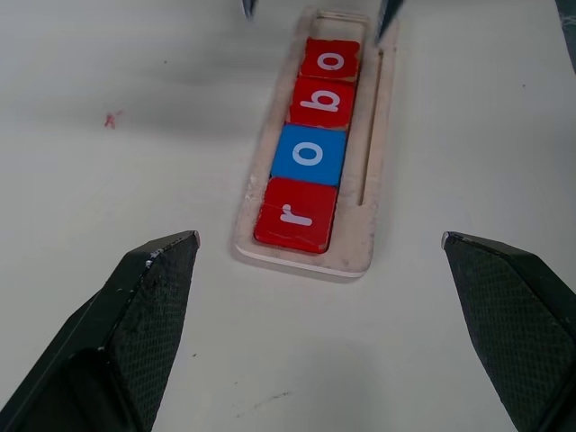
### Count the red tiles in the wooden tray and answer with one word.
Three

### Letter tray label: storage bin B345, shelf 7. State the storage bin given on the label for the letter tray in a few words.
Storage bin B345

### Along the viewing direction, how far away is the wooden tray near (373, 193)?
about 16.0 centimetres

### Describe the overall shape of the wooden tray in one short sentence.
The tray is a long rectangle with rounded corners.

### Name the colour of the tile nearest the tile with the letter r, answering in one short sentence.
The tile is blue.

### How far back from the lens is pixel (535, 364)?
about 6.5 centimetres

